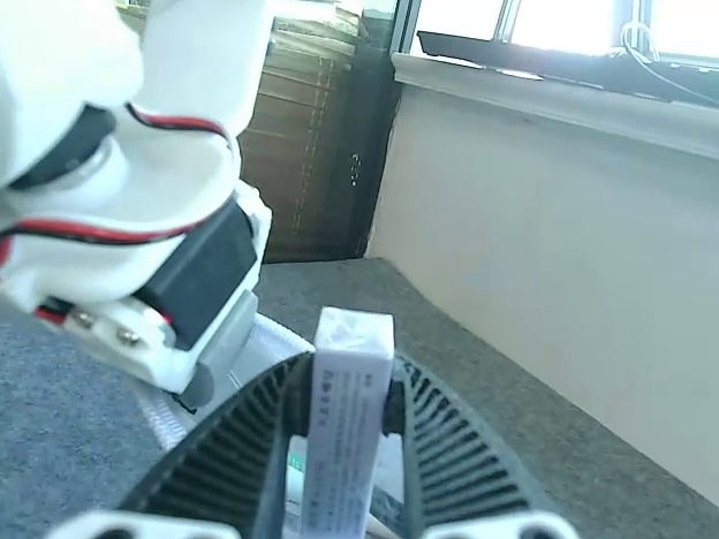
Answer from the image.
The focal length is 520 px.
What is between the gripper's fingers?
A slim white box

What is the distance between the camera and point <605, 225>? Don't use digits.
Four hundred sixty-two millimetres.

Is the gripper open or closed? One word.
Closed

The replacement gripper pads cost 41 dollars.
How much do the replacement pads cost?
41 dollars

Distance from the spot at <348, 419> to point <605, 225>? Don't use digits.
Four hundred seventeen millimetres.

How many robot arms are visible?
One

